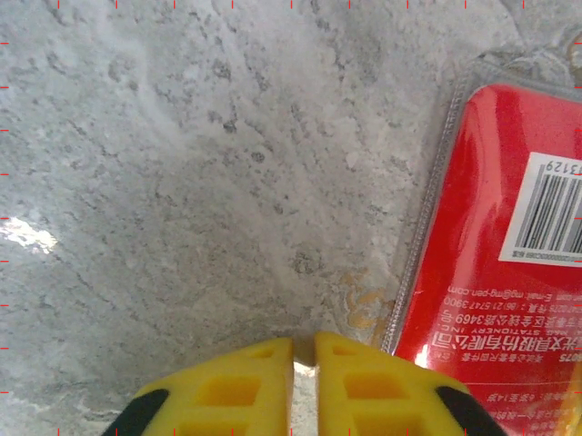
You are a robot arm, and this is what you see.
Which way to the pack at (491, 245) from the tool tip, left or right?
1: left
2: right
2
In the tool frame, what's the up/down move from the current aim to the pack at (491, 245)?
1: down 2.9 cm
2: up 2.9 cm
2
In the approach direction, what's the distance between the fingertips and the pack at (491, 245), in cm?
0.6 cm
